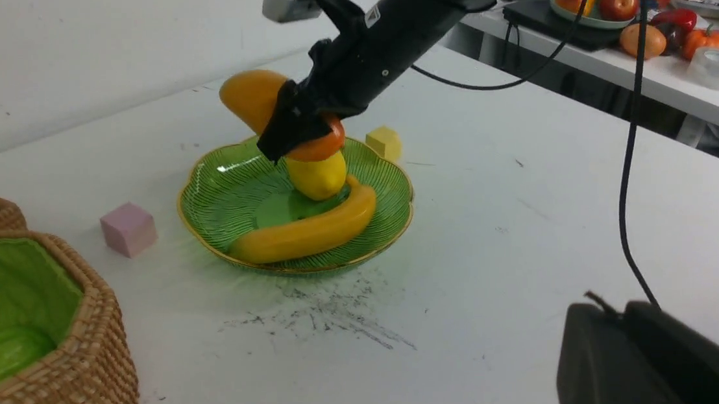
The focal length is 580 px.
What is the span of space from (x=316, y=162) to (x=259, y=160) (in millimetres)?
112

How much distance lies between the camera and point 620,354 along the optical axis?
0.090m

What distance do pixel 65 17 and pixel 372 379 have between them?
570 mm

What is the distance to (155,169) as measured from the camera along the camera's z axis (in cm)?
73.1

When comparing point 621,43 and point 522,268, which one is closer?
point 522,268

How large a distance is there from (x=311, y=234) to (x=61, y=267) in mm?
228

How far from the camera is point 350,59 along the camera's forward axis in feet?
1.693

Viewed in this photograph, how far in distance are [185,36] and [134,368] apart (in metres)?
0.549

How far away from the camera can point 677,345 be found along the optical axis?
94 millimetres

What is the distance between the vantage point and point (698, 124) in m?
1.034

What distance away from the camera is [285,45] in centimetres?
101.0

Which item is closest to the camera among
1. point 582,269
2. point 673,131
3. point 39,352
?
point 39,352

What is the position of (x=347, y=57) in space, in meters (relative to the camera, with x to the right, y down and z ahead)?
(-0.010, -0.128, 0.517)

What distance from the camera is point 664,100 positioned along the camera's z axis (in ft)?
3.457

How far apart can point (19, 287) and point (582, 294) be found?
505 mm

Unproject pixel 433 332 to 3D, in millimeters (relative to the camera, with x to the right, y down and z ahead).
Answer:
(70, 123, 552)

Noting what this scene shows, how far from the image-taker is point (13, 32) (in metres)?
0.693

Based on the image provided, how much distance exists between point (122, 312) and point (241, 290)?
0.105 metres

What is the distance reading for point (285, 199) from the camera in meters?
0.673

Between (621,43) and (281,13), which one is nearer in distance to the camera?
(281,13)

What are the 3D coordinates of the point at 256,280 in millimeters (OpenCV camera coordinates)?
(-101, 78, 585)

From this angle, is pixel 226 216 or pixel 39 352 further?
pixel 226 216

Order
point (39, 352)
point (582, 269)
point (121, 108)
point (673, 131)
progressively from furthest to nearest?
point (673, 131), point (121, 108), point (582, 269), point (39, 352)
